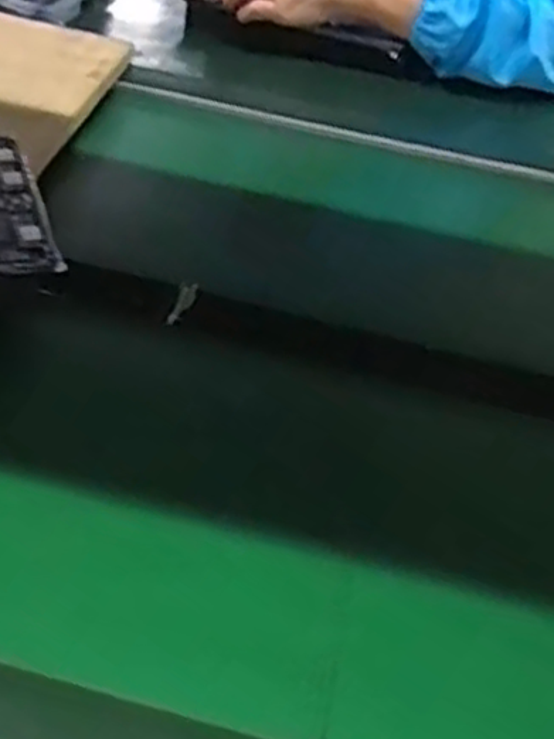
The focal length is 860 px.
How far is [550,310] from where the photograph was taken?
3.437 feet

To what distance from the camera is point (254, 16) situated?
3.164 feet

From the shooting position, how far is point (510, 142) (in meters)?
1.04

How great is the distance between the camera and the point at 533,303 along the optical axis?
104.8 cm

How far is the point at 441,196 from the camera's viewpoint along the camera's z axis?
3.682 feet

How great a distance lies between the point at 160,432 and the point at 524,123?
0.53 m

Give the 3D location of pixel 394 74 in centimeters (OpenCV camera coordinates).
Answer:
(11.4, -29.6, 99.5)

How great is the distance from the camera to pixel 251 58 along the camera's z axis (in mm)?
995

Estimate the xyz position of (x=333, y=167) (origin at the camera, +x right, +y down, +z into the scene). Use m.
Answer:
(0.059, -0.226, 1.090)

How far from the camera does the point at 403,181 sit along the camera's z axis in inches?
43.86

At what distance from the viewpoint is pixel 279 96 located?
101.2 cm

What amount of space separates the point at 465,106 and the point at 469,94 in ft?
0.04

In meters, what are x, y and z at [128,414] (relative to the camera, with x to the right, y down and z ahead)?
(-0.138, 0.043, 0.778)

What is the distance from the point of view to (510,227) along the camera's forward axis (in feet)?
3.70
